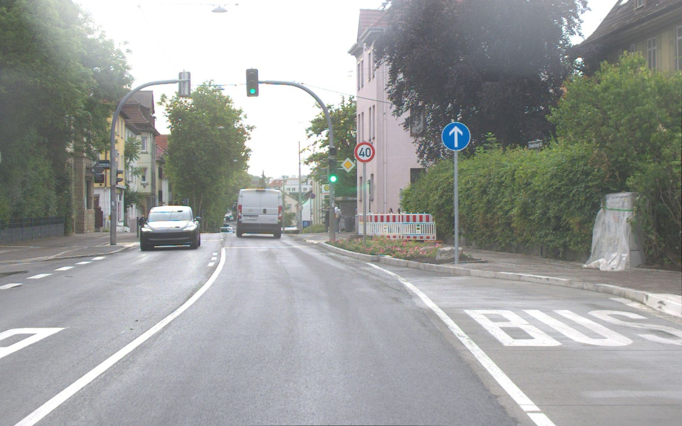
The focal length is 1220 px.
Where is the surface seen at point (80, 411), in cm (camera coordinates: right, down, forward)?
(-180, 141, 850)

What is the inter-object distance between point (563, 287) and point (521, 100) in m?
22.4

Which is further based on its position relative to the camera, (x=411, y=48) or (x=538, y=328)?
(x=411, y=48)

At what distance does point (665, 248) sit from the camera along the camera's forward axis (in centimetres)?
2306

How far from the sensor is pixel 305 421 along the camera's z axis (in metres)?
8.14

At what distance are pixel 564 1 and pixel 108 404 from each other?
118 ft

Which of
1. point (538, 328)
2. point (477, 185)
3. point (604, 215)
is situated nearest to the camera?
point (538, 328)

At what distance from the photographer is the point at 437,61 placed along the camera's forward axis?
4403cm

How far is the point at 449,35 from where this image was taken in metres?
45.1

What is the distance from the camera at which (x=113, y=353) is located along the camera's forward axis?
1173cm

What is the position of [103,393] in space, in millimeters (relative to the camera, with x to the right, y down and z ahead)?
(-1822, 1425, 9436)

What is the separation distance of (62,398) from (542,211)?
20.3 m

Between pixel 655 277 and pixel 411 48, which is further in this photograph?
pixel 411 48

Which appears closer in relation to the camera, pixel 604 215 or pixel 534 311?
pixel 534 311

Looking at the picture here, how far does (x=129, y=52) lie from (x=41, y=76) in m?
15.7

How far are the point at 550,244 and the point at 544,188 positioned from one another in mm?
1296

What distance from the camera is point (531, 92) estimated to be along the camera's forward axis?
42732 mm

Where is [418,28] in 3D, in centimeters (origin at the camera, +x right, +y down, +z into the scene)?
(321, -718, 4883)

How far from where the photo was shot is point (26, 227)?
4793 centimetres

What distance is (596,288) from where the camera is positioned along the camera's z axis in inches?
779

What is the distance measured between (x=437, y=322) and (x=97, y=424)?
725 cm

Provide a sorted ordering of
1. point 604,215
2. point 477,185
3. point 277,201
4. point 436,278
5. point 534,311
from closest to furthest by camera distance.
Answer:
point 534,311
point 436,278
point 604,215
point 477,185
point 277,201

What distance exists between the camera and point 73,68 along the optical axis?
144 feet
